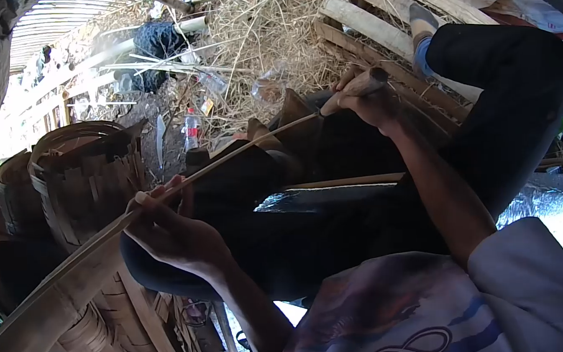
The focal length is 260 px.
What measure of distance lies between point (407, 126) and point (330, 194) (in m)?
0.24

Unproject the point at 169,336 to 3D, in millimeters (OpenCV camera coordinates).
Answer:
(-358, 481, 616)

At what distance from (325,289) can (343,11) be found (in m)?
0.72

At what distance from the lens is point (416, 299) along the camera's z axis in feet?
0.78

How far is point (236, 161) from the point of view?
512 millimetres

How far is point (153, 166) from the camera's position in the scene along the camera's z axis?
4.391ft

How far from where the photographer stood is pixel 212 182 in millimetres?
473

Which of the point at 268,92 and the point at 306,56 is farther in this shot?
the point at 268,92

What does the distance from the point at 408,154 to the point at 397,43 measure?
469mm

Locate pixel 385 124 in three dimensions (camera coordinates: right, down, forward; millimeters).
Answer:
(157, -78, 362)

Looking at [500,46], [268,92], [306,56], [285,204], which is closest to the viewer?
[500,46]

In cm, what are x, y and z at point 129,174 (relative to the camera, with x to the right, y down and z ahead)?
(-37.6, 0.0, 55.3)

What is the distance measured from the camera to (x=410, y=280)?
0.27 m

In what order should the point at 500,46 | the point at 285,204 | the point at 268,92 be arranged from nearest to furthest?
1. the point at 500,46
2. the point at 285,204
3. the point at 268,92

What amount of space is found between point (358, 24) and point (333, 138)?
353mm

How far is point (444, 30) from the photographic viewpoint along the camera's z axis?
16.73 inches

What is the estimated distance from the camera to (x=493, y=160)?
25.8cm

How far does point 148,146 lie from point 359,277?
54.24 inches

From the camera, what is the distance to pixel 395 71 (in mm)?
657

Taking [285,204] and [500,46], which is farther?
[285,204]

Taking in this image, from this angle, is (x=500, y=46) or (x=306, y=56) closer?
(x=500, y=46)

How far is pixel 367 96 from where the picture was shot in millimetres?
368

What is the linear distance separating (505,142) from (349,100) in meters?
0.24
